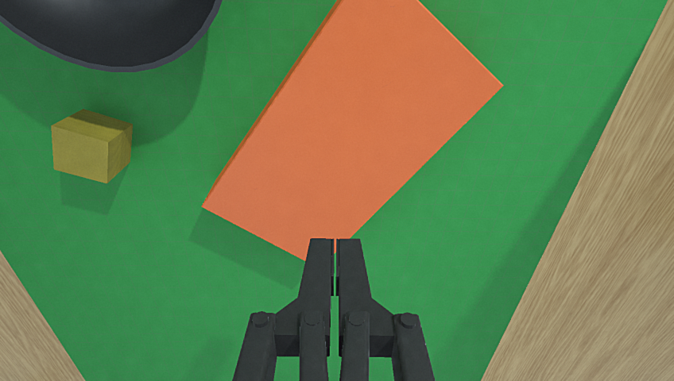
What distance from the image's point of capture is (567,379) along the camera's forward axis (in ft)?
6.931

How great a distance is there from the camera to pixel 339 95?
7.80 inches

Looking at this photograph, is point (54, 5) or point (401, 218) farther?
point (401, 218)

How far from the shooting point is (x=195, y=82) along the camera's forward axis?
229 mm

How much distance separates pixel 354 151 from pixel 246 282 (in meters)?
0.193

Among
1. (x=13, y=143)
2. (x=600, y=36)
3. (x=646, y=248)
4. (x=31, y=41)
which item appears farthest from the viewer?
(x=646, y=248)

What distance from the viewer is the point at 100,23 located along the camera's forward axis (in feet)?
0.631

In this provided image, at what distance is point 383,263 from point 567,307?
1.901 meters

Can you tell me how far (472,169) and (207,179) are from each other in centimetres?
21.6

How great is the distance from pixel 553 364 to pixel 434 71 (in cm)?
248.4

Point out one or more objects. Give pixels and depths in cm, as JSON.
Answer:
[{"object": "cube", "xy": [91, 145], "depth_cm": 21.6}, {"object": "box", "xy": [350, 124], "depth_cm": 20.8}]

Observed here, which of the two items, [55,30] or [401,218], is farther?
[401,218]

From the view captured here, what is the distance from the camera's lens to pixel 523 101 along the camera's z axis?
0.245 metres

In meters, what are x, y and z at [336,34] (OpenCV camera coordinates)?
(0.000, -0.084, 0.180)

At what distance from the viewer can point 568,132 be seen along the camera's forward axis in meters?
0.260

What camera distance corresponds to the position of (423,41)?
0.184m

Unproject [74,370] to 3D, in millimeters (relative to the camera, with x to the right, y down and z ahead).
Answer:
(-1470, 1007, 1869)

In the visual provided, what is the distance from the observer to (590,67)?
233 millimetres
